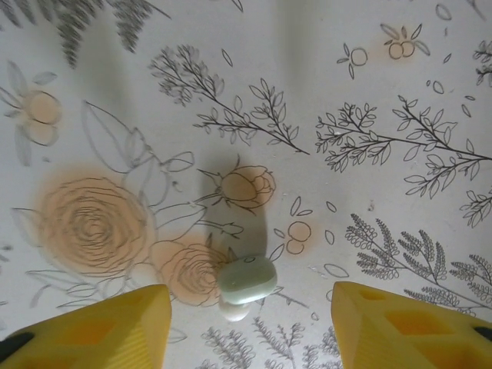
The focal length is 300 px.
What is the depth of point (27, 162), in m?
0.101
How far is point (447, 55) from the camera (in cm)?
10.1
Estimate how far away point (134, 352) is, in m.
0.067
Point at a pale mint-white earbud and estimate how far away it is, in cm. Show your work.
Pixel: (247, 280)
Opposite edges: (227, 265), (257, 299)
Apparent size = √((257 − 227)² + (299 − 265)²) = 45 px
Physical size ≈ 1.6 cm
Distance from the camera = focal length × physical size / apparent size = 300 × 1.6 / 45 = 10.7 cm
